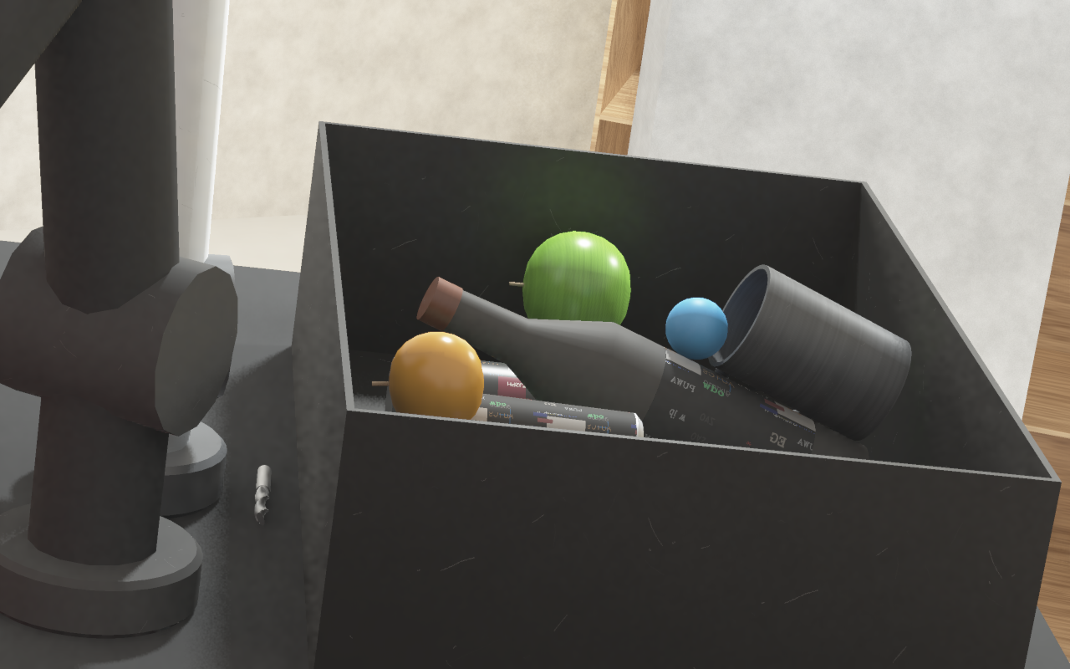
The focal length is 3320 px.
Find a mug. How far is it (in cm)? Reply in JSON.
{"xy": [812, 354], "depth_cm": 209.9}
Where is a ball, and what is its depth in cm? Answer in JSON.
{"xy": [696, 328], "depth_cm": 210.8}
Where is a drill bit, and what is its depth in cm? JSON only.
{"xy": [262, 492], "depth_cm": 211.1}
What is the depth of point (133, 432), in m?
1.87
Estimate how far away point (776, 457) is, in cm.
182.6
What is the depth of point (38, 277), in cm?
185.4
